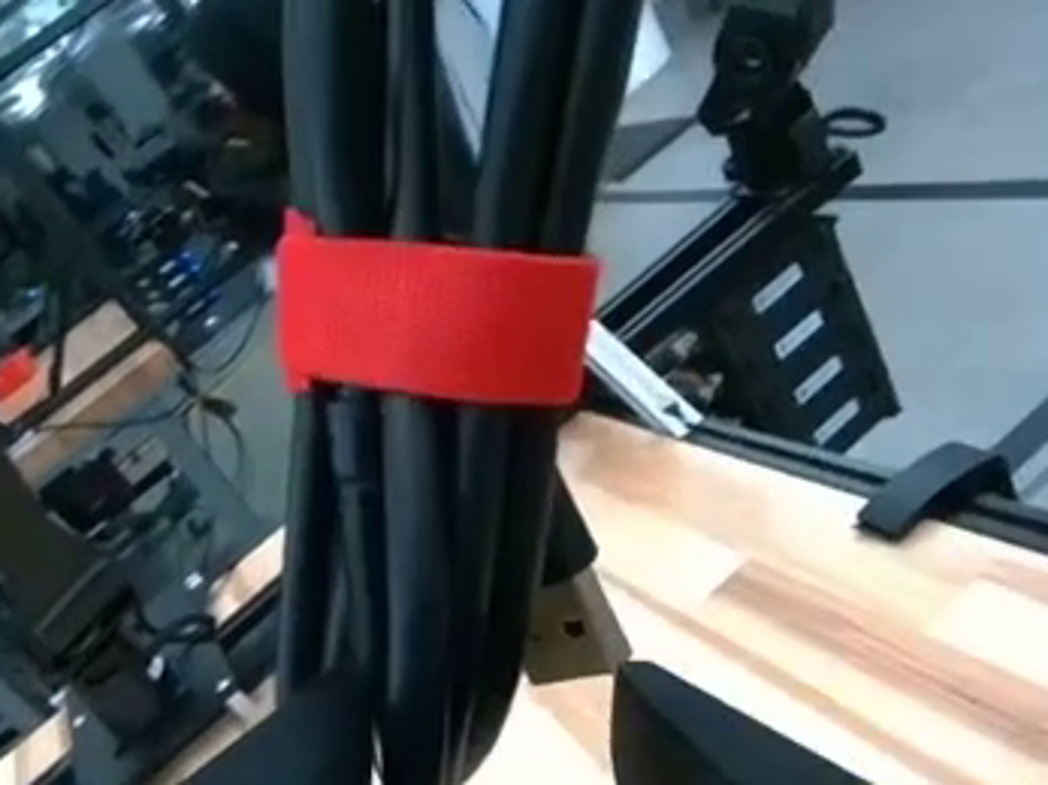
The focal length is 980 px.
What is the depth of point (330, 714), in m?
0.089
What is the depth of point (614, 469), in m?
0.610
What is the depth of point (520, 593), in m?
0.096
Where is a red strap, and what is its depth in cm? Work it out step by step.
Location: (439, 309)
Endpoints: (276, 296), (583, 347)
Span in pixels = sqrt((583 - 276)^2 + (347 - 296)^2) = 311 px
True span ≈ 2.9 cm
Depth = focal length * true span / span in pixels = 980 * 2.9 / 311 = 9.1 cm
